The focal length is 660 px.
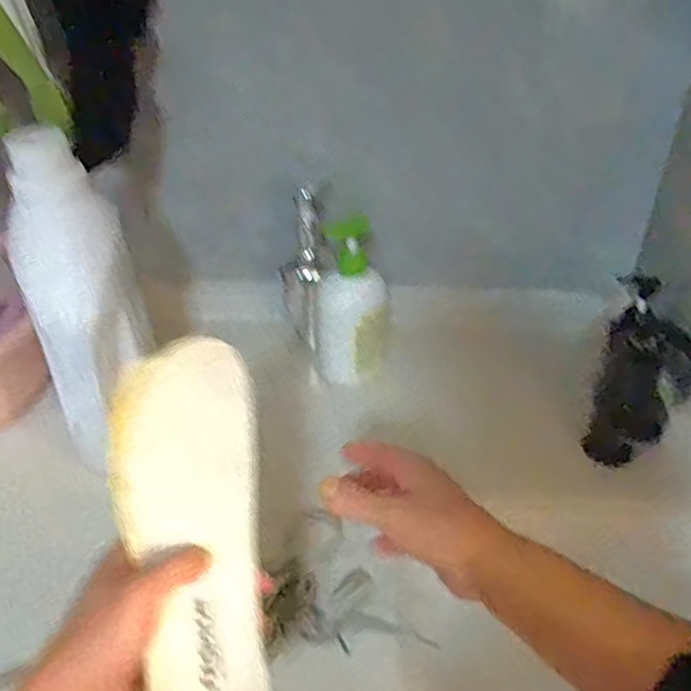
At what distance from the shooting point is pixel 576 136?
0.761 meters

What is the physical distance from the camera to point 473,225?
33.97 inches

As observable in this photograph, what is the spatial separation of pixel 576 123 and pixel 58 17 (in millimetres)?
543

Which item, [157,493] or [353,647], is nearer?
[157,493]

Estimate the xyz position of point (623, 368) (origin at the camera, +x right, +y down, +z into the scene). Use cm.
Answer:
(31.0, 2.5, 74.1)

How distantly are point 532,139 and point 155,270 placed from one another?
0.483 m

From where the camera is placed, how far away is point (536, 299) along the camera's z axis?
88.5 cm

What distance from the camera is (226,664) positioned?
366 mm

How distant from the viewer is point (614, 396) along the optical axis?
2.465ft

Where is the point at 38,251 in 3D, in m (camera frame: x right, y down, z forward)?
(-0.261, -0.080, 0.565)

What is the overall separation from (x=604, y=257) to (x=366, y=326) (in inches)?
12.59

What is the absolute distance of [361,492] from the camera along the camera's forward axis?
1.311 feet

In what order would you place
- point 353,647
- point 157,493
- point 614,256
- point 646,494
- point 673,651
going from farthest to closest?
point 614,256
point 646,494
point 353,647
point 157,493
point 673,651

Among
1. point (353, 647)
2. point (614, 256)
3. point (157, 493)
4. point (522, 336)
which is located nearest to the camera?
point (157, 493)

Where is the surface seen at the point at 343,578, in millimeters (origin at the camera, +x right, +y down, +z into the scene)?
(-2, 201, 571)

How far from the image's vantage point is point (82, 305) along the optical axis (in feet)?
1.892

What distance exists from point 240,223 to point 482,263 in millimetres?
320

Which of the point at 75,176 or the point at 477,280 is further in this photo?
the point at 477,280

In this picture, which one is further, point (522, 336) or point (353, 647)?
point (522, 336)

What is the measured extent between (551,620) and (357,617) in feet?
0.786

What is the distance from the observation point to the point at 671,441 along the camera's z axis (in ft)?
2.338

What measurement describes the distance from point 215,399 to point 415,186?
0.522 meters

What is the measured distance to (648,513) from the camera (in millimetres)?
726
